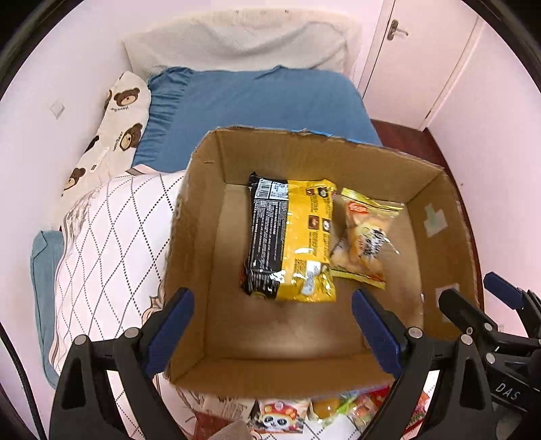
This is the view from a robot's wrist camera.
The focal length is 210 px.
Nearer to camera: the spot at pixel column 316, row 318, or the spot at pixel column 159, row 177?
Answer:
spot at pixel column 316, row 318
Nearer to camera: the spot at pixel column 337, row 202, or the spot at pixel column 132, row 116?
Answer:
spot at pixel column 337, row 202
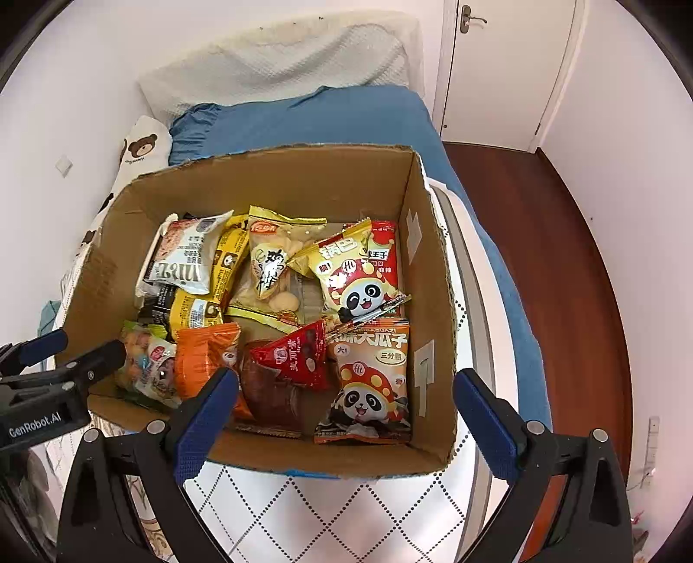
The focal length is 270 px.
Nearer to camera: the spot at pixel column 267, row 93, or the spot at pixel column 328, row 172?
Answer:
spot at pixel column 328, row 172
Nearer to camera: the spot at pixel column 166, row 354, or the spot at pixel column 373, row 218?
Answer:
spot at pixel column 166, row 354
